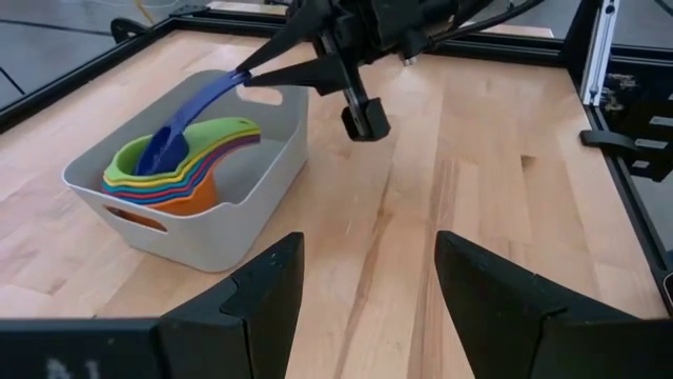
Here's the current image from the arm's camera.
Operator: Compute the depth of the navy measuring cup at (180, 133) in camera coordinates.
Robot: 27.9 centimetres
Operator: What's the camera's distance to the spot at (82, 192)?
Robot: 24.0 centimetres
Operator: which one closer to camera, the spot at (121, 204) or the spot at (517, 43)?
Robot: the spot at (121, 204)
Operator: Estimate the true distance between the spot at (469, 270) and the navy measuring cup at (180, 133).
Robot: 26.3 centimetres
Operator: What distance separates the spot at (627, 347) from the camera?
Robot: 4.3 centimetres
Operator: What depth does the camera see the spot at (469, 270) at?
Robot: 8.4 centimetres
